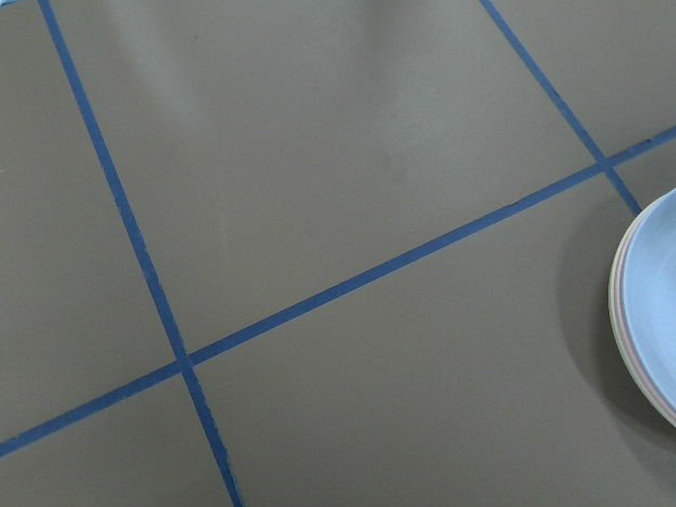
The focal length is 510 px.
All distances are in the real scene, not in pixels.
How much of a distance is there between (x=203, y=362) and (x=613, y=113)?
16.97 inches

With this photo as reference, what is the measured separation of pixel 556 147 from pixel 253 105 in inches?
11.07

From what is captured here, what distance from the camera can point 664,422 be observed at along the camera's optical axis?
0.392m

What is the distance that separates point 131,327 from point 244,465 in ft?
0.461

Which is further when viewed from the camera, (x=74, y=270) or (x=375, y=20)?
(x=375, y=20)

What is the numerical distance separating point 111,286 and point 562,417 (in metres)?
0.374

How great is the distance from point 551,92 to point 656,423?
0.303 metres

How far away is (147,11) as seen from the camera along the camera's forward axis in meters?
0.501

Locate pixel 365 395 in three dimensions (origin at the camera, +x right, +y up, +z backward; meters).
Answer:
(0.022, -0.110, -0.394)

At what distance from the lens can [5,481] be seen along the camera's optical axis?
0.370 m

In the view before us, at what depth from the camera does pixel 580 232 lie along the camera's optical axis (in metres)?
0.439

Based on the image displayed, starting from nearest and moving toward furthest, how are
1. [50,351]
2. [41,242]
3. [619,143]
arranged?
[50,351]
[41,242]
[619,143]

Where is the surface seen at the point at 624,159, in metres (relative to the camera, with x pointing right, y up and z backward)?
(0.261, 0.085, -0.461)

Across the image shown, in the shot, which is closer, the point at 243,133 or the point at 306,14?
the point at 243,133

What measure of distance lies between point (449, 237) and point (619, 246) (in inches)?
5.31

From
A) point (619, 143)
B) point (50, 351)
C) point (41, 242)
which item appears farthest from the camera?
point (619, 143)

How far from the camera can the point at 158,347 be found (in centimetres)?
40.2

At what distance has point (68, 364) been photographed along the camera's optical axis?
39.7 centimetres

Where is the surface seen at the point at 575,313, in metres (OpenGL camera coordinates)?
(0.195, -0.049, -0.417)

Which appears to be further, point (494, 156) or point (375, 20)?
point (375, 20)

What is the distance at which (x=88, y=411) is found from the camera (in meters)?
0.386

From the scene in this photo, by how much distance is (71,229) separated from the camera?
0.431m

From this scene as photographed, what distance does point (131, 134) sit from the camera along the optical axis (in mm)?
459
